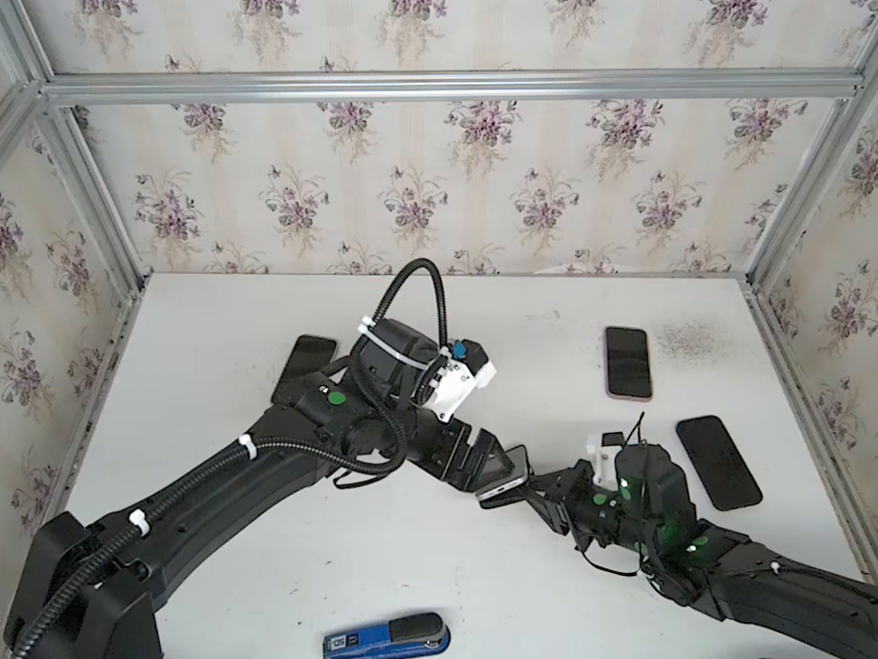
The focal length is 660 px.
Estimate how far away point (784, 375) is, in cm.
113.3
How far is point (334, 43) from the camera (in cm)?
99.2
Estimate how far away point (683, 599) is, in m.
0.640
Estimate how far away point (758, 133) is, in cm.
108.3
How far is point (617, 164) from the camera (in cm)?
113.5
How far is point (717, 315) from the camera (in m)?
1.198
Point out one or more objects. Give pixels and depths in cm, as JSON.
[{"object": "blue black stapler", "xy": [408, 635], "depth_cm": 78.1}, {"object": "dark phone at right", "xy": [624, 348], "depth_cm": 113.7}]
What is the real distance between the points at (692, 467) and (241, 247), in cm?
86.6
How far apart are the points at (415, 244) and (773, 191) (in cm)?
64.3
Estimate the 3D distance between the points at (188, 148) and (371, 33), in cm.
37.0
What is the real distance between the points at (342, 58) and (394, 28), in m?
0.091
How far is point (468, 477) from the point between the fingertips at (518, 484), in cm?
19.2
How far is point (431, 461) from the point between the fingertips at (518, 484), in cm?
20.0
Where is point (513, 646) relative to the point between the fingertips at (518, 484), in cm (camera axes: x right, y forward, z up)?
-0.9, -1.8, -20.1
